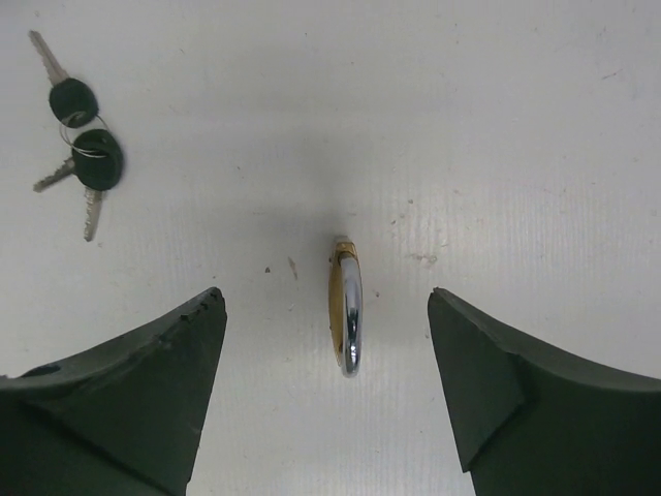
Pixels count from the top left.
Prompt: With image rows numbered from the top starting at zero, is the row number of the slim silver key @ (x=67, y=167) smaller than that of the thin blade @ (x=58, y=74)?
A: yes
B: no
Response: B

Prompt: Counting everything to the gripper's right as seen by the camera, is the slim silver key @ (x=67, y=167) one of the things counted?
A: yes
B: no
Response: B

